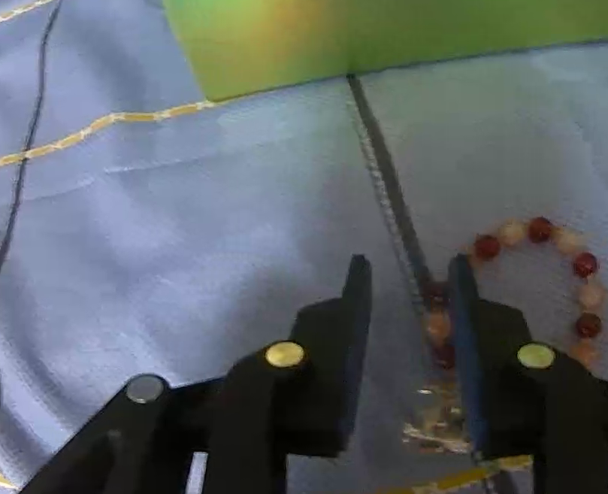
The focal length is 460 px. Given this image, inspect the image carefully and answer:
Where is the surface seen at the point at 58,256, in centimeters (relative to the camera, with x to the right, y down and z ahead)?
(-9.8, 0.9, 16.7)

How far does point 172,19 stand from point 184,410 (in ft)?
0.412

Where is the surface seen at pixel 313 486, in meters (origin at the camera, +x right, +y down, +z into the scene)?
(-0.001, 0.069, 0.120)

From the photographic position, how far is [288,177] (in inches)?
6.35

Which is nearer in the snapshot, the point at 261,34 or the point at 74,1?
the point at 261,34

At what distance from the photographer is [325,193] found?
0.156m

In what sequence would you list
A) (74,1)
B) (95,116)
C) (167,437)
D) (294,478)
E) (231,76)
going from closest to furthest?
(167,437) → (294,478) → (231,76) → (95,116) → (74,1)

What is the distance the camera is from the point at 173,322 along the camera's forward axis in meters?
0.147

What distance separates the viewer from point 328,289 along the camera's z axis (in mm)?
143

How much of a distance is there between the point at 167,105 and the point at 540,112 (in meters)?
0.155

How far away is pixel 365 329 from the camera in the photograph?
0.337 ft

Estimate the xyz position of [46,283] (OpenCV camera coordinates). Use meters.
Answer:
(-0.102, 0.019, 0.162)

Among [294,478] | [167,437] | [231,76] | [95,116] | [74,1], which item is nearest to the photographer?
[167,437]

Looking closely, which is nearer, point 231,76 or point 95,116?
point 231,76

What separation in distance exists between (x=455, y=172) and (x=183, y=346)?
107 millimetres

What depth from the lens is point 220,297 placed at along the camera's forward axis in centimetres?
14.8

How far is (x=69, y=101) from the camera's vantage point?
206mm

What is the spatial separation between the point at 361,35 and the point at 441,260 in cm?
8.7

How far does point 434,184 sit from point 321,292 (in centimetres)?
5.2

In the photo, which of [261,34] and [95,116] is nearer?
[261,34]

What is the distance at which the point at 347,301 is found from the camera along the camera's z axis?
102 mm

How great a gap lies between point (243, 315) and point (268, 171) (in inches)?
2.06

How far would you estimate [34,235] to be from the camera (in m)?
0.174
